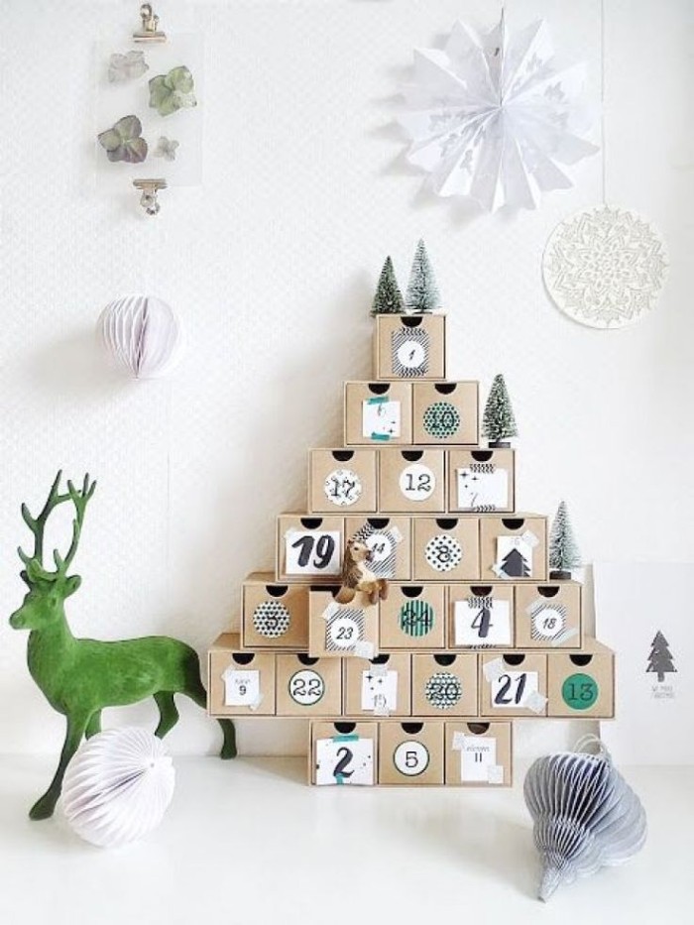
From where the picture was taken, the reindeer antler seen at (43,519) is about 100.6 cm away.
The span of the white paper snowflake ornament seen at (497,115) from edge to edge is 18.7 cm.
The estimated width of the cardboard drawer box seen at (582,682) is 6.0 cm.
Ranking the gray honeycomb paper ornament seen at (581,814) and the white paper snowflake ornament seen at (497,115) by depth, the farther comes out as the white paper snowflake ornament.
